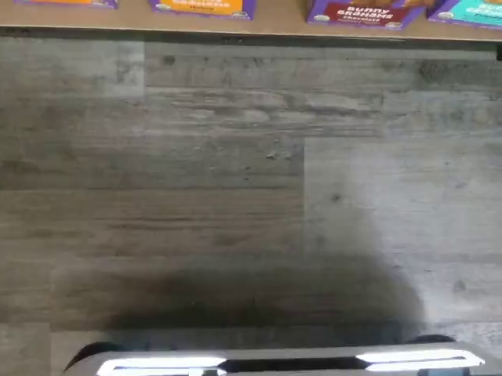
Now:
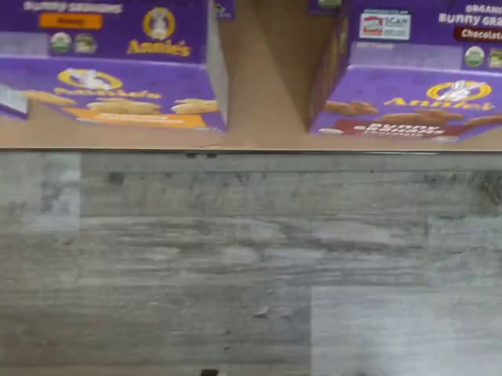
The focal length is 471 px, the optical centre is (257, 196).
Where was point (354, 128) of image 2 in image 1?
[337, 12]
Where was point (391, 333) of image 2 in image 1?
[357, 169]
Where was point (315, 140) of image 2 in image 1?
[311, 28]
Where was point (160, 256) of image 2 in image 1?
[201, 115]
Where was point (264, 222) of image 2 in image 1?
[273, 93]
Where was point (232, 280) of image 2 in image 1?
[250, 133]
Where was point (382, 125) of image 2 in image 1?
[354, 9]
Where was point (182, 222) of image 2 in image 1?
[216, 92]
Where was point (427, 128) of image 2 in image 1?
[381, 11]
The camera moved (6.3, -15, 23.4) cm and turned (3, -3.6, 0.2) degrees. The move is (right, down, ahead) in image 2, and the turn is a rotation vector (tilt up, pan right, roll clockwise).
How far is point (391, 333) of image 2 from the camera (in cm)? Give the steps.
In image 1: (357, 169)
Lens distortion: small
Without the rotation = (357, 169) rotated by (-3, 3.6, -0.2) degrees = (388, 193)
Disparity in y = 193 − 333 = -140 px
Pixels from centre = 193 − 196 = -3 px
Depth = (focal length × move down − pixels from centre × move ahead) ÷ disparity = (471 × (-15) − (-3) × 23.4) ÷ (-140) = (-7065 − (-70.2)) ÷ (-140) = -6994.8 ÷ (-140) = 50.0 cm
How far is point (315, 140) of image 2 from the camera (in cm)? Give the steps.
In image 1: (311, 28)
Lens distortion: small
Without the rotation = (311, 28) rotated by (-3, 3.6, -0.2) degrees = (340, 54)
Disparity in y = 54 − 140 = -86 px
Pixels from centre = 54 − 196 = -142 px
Depth = (focal length × move down − pixels from centre × move ahead) ÷ disparity = (471 × (-15) − (-142) × 23.4) ÷ (-86) = (-7065 − (-3322.8)) ÷ (-86) = -3742.2 ÷ (-86) = 43.5 cm
